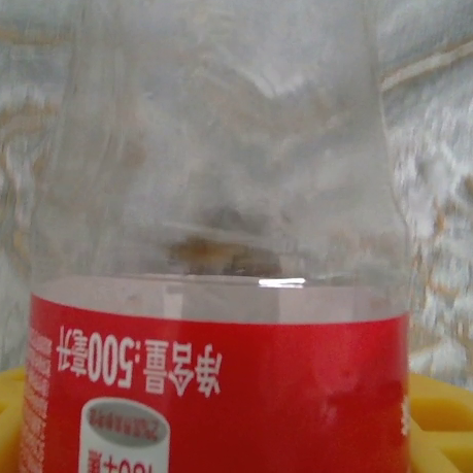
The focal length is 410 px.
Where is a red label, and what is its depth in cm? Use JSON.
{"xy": [132, 395], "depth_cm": 4.6}
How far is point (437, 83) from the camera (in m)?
0.11
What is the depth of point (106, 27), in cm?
10.6
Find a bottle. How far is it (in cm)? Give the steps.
Pixel: (220, 240)
Edge pixels: (32, 225), (405, 225)
Size in pixels = 405 − 32 = 373 px
True size ≈ 9.9 cm
Depth = focal length × true size ÷ size in pixels = 410 × 9.9 ÷ 373 = 10.9 cm
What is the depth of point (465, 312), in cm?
10.9
